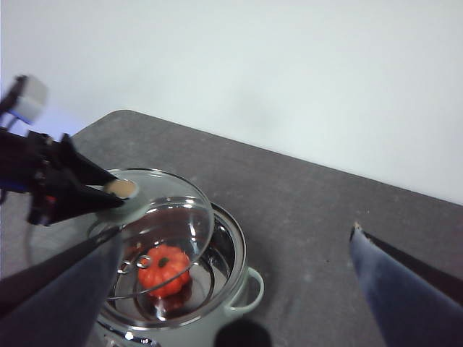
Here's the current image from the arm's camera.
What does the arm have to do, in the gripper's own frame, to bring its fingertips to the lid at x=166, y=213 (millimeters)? Move the gripper 121 mm to the left, 198 mm down and 384 mm forward.
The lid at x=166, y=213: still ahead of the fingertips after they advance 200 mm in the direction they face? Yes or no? Yes.
